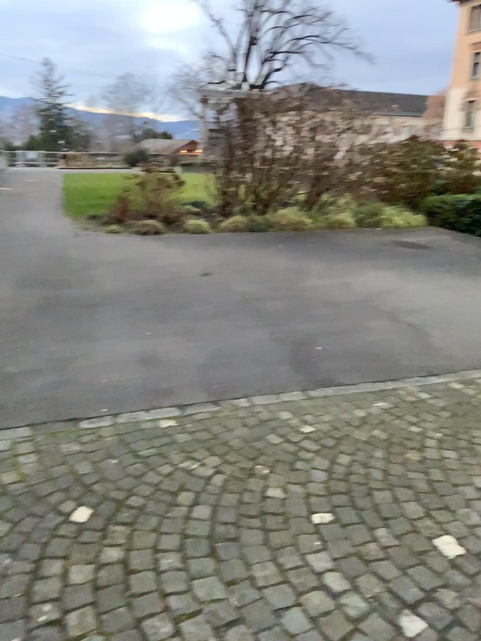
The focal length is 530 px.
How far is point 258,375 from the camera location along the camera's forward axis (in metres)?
3.64

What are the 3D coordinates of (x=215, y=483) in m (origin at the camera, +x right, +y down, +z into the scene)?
(-0.11, 0.78, 2.46)

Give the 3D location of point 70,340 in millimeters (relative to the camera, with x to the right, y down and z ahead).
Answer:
(-1332, 213, 4188)

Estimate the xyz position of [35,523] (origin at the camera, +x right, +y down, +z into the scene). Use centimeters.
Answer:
(-83, 86, 217)

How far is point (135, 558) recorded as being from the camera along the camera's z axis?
79.1 inches

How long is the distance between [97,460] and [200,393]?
898 mm

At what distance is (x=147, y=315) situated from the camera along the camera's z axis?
486 cm

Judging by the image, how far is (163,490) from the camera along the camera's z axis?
2398 millimetres

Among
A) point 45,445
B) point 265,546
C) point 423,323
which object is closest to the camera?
point 265,546

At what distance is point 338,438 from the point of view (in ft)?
9.45

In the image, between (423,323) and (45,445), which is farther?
(423,323)

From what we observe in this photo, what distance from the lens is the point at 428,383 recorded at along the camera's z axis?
360 cm

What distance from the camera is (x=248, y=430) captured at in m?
2.93

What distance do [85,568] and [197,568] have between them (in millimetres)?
413

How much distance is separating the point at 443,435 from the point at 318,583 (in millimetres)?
1334

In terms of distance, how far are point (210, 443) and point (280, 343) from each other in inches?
63.7

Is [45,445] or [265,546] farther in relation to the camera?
[45,445]

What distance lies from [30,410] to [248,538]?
5.26 ft

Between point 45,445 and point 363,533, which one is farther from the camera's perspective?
point 45,445

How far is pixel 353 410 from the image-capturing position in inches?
126

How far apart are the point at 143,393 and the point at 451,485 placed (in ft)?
6.00

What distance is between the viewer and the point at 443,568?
79.1 inches

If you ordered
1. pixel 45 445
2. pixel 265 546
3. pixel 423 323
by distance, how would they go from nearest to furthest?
1. pixel 265 546
2. pixel 45 445
3. pixel 423 323
